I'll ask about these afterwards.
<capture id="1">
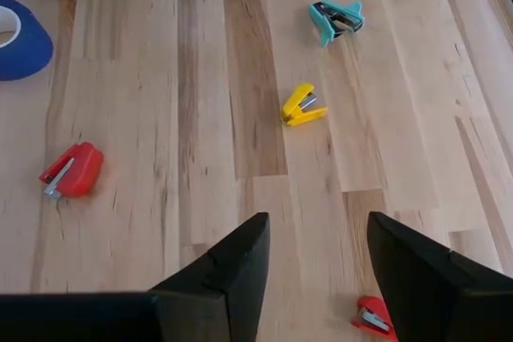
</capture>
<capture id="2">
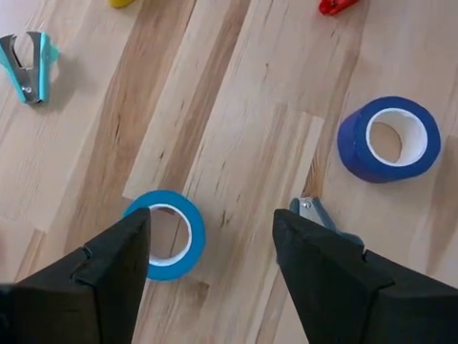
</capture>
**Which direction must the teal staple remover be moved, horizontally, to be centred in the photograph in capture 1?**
left

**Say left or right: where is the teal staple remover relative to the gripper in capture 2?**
left

